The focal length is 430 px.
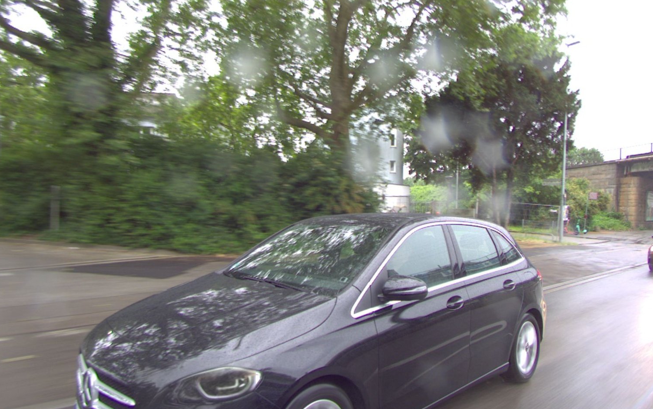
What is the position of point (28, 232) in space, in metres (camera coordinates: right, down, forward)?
(-10.17, 0.93, 14.11)

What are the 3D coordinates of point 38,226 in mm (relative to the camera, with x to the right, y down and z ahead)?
(-10115, 739, 14566)

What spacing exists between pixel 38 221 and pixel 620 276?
1789 cm

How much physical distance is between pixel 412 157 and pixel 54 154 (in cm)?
3859

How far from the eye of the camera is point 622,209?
137 ft

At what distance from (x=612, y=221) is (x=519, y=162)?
2143 centimetres

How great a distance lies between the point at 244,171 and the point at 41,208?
728 centimetres

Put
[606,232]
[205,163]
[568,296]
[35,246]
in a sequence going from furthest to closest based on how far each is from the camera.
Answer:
[606,232] > [205,163] > [35,246] > [568,296]

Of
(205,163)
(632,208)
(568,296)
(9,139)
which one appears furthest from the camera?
(632,208)

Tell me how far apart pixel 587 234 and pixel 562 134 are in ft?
30.2

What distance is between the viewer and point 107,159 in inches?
470

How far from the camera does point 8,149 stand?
17.4 metres

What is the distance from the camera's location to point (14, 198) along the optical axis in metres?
14.9

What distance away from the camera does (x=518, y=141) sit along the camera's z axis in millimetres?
25696

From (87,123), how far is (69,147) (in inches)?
64.0

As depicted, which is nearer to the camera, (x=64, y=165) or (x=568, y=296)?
(x=568, y=296)

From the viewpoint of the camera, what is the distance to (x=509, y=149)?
23694 mm

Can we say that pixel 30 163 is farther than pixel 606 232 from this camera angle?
No

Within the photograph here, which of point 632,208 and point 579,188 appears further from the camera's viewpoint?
point 632,208

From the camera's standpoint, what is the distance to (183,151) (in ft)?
50.4

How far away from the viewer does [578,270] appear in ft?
40.2

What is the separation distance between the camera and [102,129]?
48.3ft

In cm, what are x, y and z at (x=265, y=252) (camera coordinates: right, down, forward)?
(-57, 42, 393)
